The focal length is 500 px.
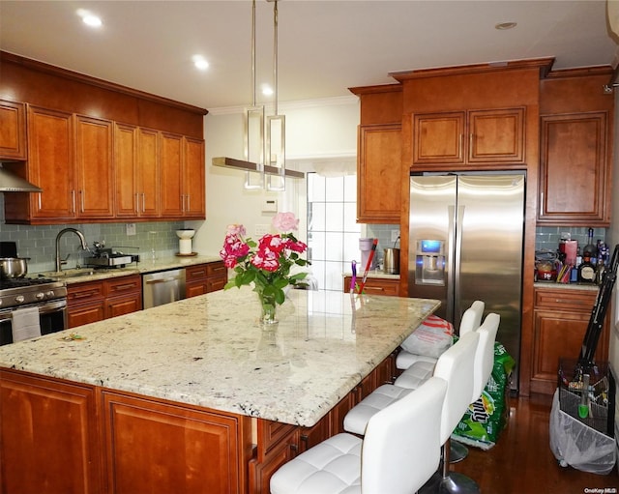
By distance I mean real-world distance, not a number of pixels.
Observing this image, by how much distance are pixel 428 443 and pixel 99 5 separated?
2.82 metres

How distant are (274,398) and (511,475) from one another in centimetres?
195

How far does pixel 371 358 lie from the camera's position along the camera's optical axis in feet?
6.19

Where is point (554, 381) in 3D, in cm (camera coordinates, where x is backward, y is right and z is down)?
(-394, 193, 106)

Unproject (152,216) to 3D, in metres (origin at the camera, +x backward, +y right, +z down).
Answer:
(-5.16, -1.62, -0.32)

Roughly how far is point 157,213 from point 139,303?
42.3 inches

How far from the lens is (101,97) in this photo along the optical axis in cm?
457

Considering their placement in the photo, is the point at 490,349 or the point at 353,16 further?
the point at 353,16

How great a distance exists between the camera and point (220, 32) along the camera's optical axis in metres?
3.23

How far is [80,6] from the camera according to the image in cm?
284

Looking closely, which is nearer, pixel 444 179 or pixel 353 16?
pixel 353 16

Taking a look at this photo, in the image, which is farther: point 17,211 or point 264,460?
point 17,211

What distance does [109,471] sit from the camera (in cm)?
178

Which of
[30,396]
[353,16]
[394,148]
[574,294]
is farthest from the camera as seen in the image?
[394,148]

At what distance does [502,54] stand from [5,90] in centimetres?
372

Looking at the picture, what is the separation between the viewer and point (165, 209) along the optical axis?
17.5 feet

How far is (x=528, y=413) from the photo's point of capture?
12.0ft

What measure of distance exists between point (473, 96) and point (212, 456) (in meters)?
3.45

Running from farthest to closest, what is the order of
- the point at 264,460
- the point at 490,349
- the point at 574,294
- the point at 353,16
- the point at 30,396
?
the point at 574,294
the point at 353,16
the point at 490,349
the point at 30,396
the point at 264,460

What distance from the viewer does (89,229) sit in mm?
4852

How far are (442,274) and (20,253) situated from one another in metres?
3.53

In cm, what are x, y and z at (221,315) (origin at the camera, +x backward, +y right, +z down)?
(-265, -46, 36)

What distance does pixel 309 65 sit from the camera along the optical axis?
3.92 metres
